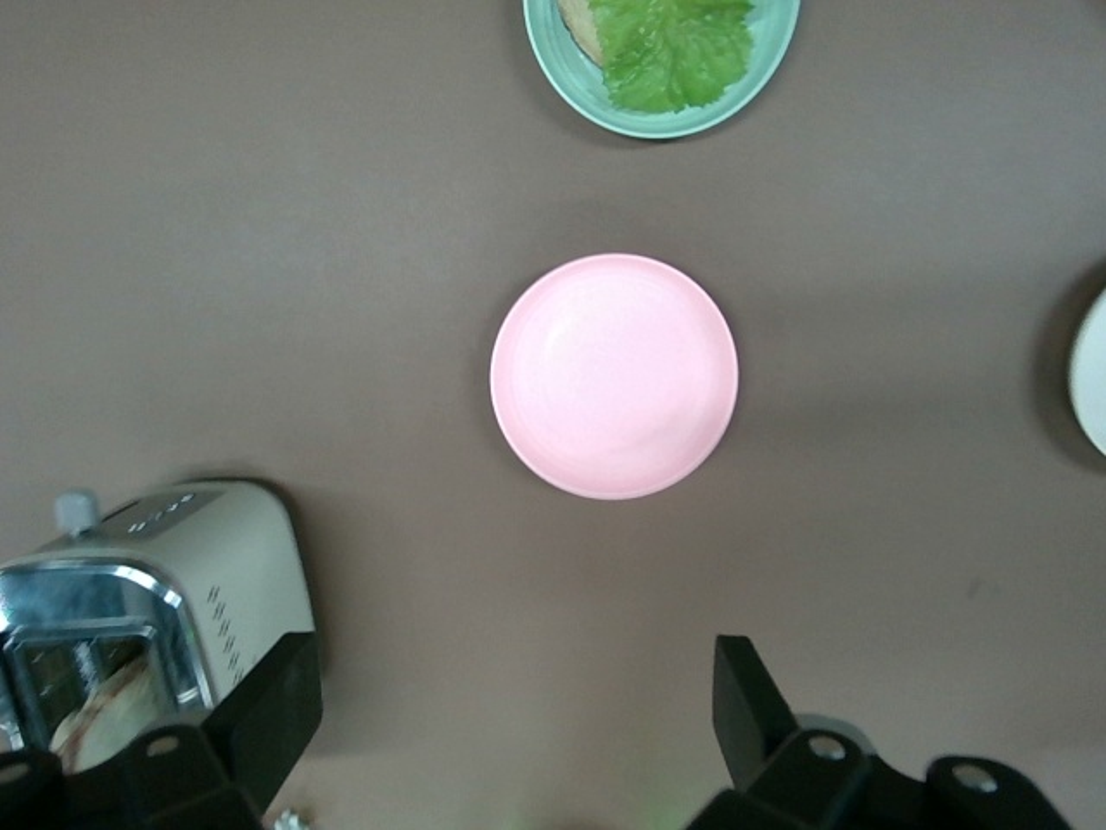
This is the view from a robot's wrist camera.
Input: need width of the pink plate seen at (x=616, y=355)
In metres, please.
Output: That'd be about 0.20 m.
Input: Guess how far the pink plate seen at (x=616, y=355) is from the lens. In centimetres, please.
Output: It's about 56 cm away.
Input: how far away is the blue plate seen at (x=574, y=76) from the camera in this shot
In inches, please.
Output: The depth is 20 in.
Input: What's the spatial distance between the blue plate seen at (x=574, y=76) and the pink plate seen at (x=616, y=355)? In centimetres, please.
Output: Around 22 cm, point to point.
